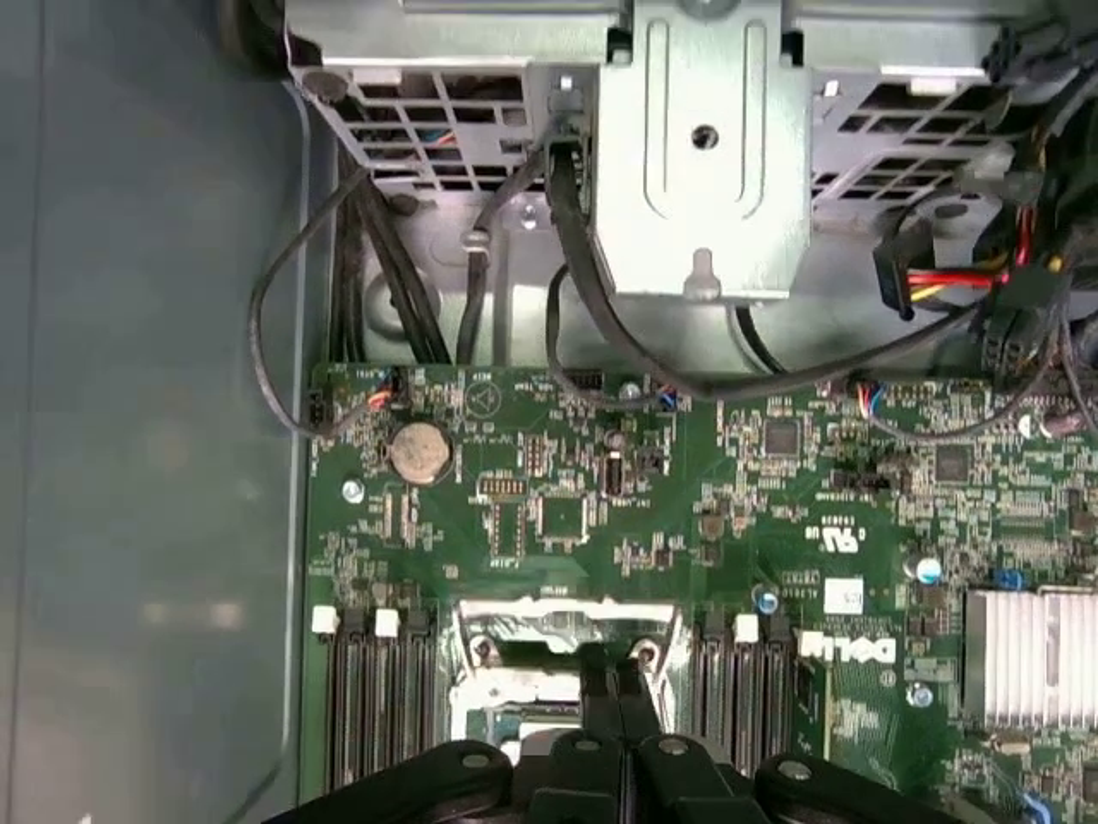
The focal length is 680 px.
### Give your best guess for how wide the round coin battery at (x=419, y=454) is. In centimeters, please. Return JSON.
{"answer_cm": 2.1}

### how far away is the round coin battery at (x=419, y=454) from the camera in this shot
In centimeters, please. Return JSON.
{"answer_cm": 23.1}

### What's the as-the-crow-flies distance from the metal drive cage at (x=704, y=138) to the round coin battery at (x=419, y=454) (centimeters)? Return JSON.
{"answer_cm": 13.3}

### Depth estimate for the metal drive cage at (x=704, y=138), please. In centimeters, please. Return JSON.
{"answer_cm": 15.8}

